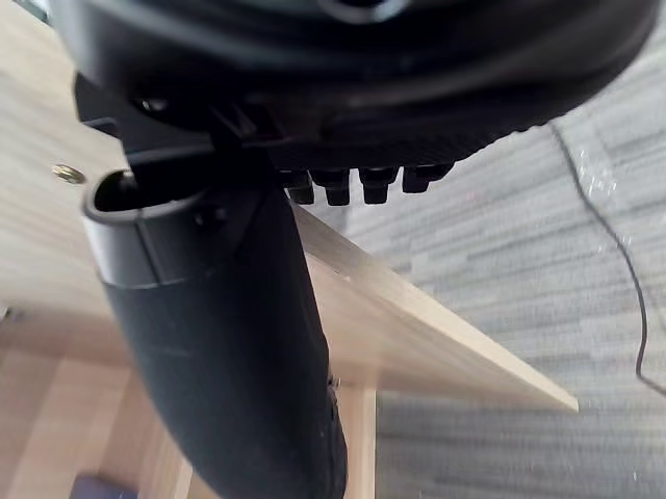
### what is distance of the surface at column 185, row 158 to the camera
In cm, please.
5.1

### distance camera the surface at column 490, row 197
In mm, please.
835

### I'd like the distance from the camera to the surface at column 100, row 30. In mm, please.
40

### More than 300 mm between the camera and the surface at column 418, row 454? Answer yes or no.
yes

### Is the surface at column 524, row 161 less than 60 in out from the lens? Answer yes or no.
yes

